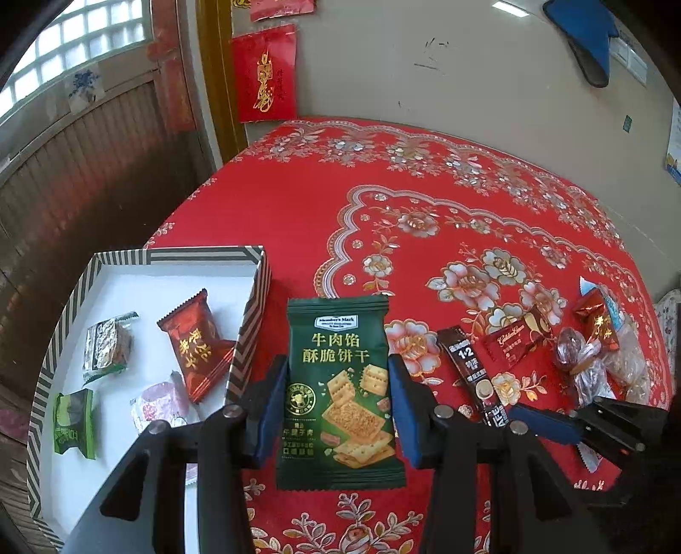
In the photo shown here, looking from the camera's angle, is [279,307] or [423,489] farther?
[279,307]

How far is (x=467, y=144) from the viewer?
450mm

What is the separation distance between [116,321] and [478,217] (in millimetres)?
413

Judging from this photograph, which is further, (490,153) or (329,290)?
(490,153)

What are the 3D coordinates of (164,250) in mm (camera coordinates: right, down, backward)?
(-157, -39, -199)

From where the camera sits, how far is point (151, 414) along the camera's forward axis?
0.428 feet

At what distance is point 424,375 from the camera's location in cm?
17.4

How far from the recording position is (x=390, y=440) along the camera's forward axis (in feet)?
0.299

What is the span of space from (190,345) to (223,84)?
2.118 ft

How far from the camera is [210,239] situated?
25.7 centimetres

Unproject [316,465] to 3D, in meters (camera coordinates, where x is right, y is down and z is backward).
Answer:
(-0.008, 0.068, -0.087)

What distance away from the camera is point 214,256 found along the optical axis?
0.667ft

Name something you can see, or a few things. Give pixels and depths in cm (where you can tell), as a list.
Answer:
- red packet (196,345): 15.3 cm
- striped box (204,255): 20.2 cm
- green biscuit packet (339,384): 10.7 cm
- silver-wrapped snack (105,350)

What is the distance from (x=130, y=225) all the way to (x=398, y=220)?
0.511m

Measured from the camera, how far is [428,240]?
0.843ft

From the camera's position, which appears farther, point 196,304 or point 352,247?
point 352,247

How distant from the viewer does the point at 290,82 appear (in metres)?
0.447

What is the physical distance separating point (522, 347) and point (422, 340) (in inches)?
3.66
